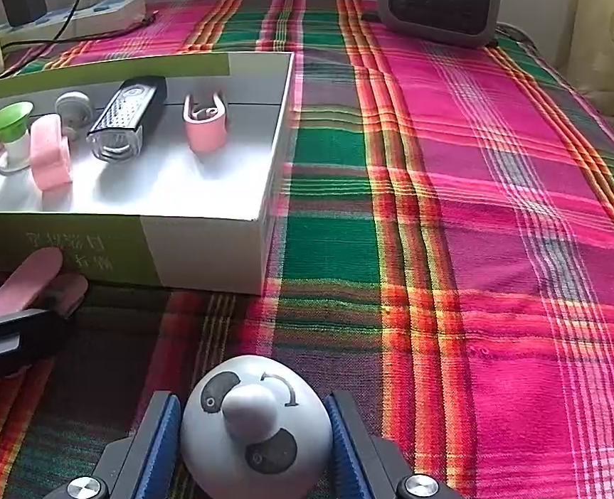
how far is the plaid cloth seen at x=499, y=244 from the grey panda-face knob seen at x=256, y=443 in real life
Options: 0.09 m | 0.06 m | 0.04 m | 0.14 m
Answer: 0.14 m
how far is the point at x=440, y=340 from the point at x=344, y=98 in real life
Options: 0.18 m | 0.29 m
Answer: 0.18 m
how far is the point at x=512, y=175 from the point at x=311, y=345 in real life
Options: 0.16 m | 0.10 m
Answer: 0.16 m
how far is the point at x=191, y=73 from the point at x=390, y=121 in real life
Options: 0.06 m | 0.03 m | 0.12 m
Answer: 0.12 m
I need the depth offset of the plaid cloth seen at x=499, y=244 relative to the point at x=440, y=340, please.
Options: 0.04 m | 0.02 m
Answer: 0.04 m
